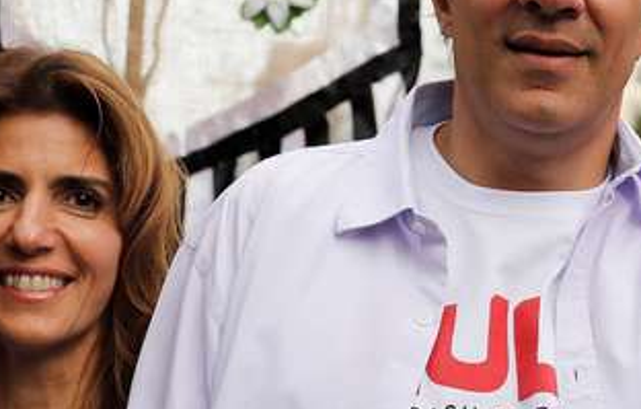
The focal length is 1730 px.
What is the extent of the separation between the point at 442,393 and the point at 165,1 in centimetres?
186

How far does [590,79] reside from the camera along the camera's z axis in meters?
2.23

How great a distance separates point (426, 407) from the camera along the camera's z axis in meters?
2.14

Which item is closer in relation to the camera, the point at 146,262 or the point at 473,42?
the point at 473,42

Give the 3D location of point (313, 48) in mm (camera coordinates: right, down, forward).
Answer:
(-16, -344, 3818)

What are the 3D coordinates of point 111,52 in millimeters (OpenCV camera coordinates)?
(-449, -329, 3777)

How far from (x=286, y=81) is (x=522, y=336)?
1.73 meters

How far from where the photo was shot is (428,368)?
217 centimetres

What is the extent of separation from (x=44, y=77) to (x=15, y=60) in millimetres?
83

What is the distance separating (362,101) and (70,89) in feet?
3.40

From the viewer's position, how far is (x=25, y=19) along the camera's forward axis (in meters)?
3.74

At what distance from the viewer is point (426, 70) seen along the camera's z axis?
390cm

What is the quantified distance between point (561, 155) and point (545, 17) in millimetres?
190

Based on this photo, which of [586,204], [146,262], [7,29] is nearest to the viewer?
[586,204]

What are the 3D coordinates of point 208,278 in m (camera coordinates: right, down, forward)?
(-0.15, 0.10, 2.36)

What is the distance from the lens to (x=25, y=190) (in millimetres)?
2838

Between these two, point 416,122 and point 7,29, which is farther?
point 7,29

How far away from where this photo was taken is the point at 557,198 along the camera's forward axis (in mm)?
2286

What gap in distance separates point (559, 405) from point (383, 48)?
1819 millimetres

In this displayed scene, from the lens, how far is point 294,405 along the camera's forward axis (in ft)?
7.13

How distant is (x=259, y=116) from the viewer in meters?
3.81

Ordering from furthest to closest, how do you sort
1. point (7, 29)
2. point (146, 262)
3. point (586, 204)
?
point (7, 29) > point (146, 262) > point (586, 204)

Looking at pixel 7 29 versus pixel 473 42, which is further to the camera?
pixel 7 29
